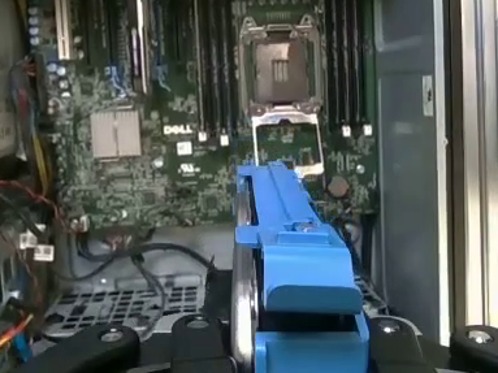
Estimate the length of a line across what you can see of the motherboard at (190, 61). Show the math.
True span ≈ 31.3 cm
Edges: (38, 71), (373, 51)
Span in pixels = sqrt((373 - 38)^2 + (71 - 51)^2) = 336 px
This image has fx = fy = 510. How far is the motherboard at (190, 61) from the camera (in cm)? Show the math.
Depth = focal length * true span / span in pixels = 510 * 31.3 / 336 = 47.5 cm
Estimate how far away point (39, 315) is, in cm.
42.9
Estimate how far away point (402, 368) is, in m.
0.090
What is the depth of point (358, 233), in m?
0.515
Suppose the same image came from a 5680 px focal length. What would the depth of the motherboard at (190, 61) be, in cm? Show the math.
Depth = focal length * true span / span in pixels = 5680 * 31.3 / 336 = 529.1 cm
